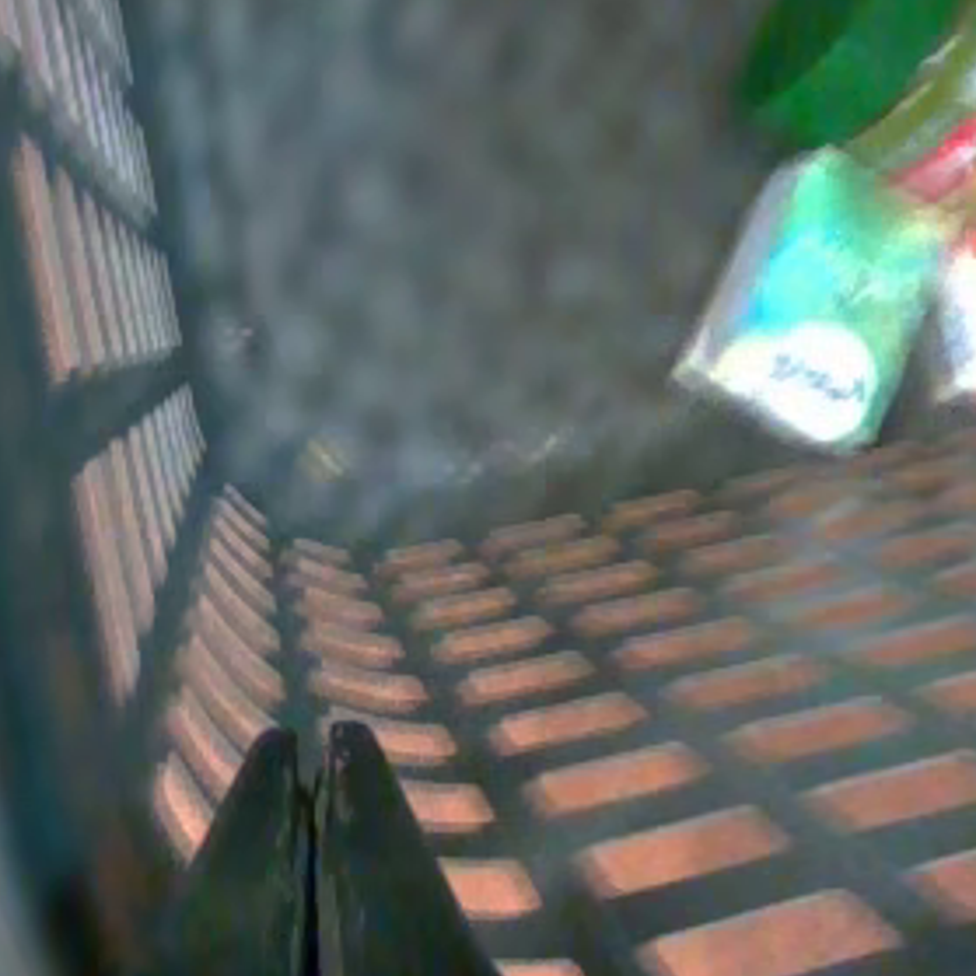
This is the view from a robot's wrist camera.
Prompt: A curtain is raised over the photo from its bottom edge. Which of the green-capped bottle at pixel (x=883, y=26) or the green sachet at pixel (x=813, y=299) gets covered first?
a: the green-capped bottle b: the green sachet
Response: b

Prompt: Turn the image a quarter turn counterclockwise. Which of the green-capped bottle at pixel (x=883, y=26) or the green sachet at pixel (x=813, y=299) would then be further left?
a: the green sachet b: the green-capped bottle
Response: b

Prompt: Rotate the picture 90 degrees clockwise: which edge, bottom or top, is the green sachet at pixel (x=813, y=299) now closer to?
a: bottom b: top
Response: a

